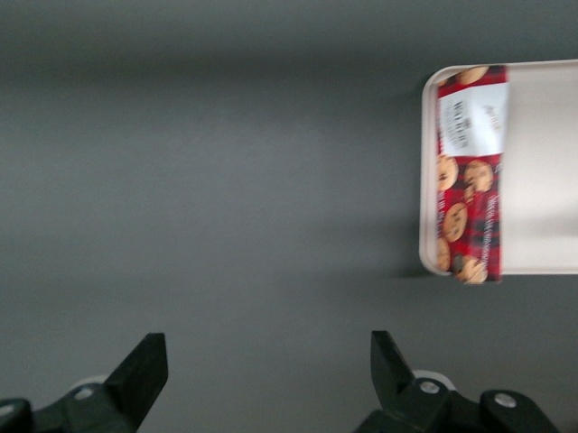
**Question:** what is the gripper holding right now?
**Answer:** nothing, it's empty

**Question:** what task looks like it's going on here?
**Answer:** maybe picking up or placing a packet of cookies

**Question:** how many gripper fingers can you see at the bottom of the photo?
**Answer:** there are two gripper fingers.

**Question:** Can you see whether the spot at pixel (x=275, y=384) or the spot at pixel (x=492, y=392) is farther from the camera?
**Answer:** The spot at pixel (x=275, y=384).

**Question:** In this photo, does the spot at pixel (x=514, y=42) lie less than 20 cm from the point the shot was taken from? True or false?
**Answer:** False.

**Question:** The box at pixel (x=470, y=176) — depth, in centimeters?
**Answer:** Approximately 42.3 cm.

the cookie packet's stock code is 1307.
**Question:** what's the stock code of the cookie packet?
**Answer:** 1307

